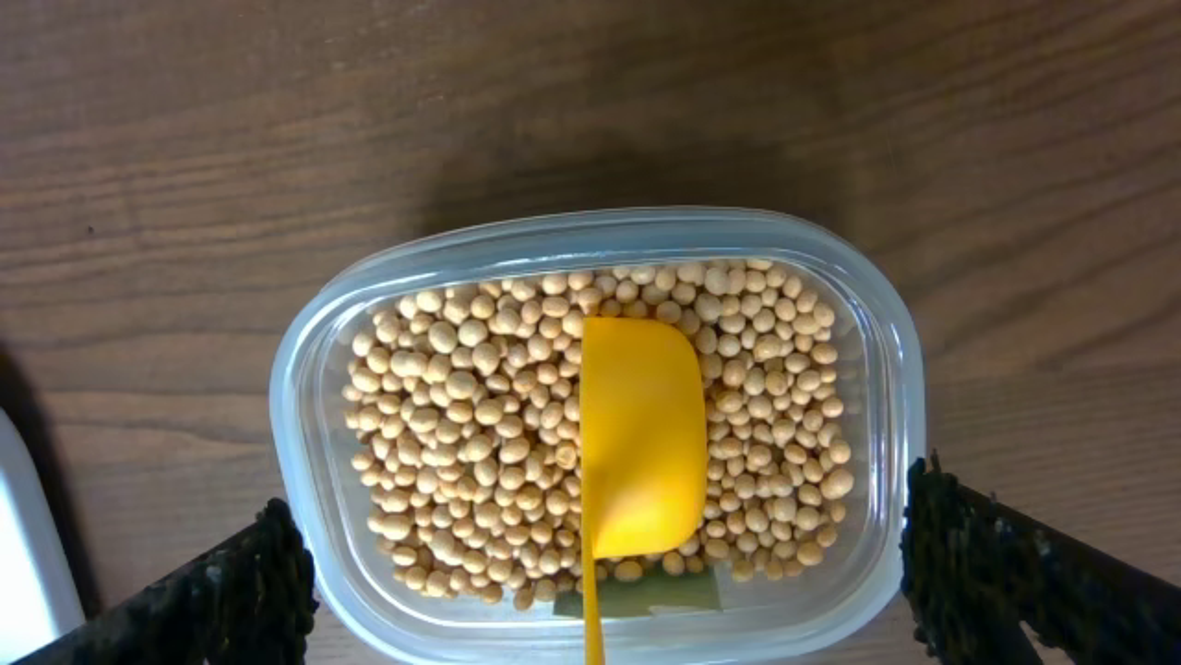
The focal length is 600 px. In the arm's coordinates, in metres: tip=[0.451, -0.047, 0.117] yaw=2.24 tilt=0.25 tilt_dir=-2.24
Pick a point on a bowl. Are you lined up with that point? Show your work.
Bowl: at (781, 619)
Spot straight below the gripper: (598, 430)
Error right in the picture ~ 0.050 m
Error up in the picture ~ -0.058 m
Picture right, in the arm's axes = (cos(yaw), sin(yaw)) = (cos(2.24), sin(2.24)) = (-0.620, 0.784)
Picture up, in the arm's axes = (-sin(yaw), cos(yaw)) = (-0.784, -0.620)
Move = error right * picture right + error up * picture up = 0.050 * (-0.620, 0.784) + (-0.058) * (-0.784, -0.620) = (0.014, 0.075) m
Goal = tip + move = (0.451, -0.047) + (0.014, 0.075) = (0.465, 0.028) m
Length of the move = sqrt(0.014**2 + 0.075**2) = 0.076 m
Lined up (within 0.02 m)? 0.076 >= 0.02, so no
